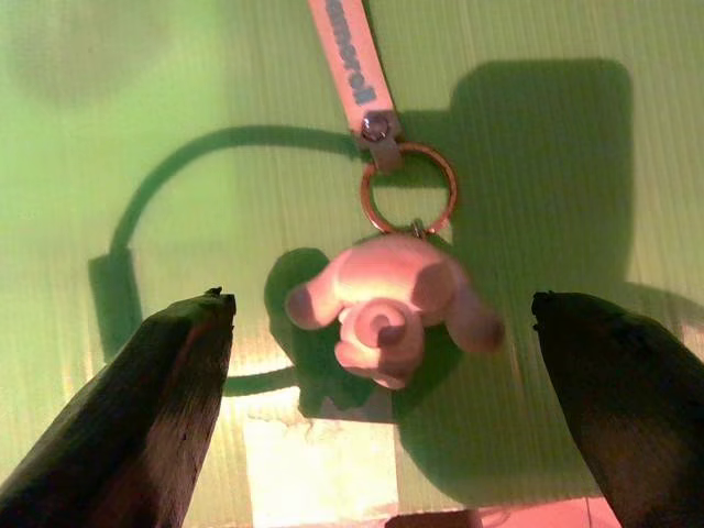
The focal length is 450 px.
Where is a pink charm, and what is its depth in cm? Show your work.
Pixel: (392, 286)
Edges: (337, 360), (461, 269)
Span in the image = √((461 − 337)² + (360 − 269)²) = 154 px
Physical span ≈ 3.6 cm
Depth = focal length × physical span ÷ span in the image = 450 × 3.6 ÷ 154 = 10.5 cm
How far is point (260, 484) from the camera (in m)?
0.121
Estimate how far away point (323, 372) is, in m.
0.119
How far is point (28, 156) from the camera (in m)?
0.133
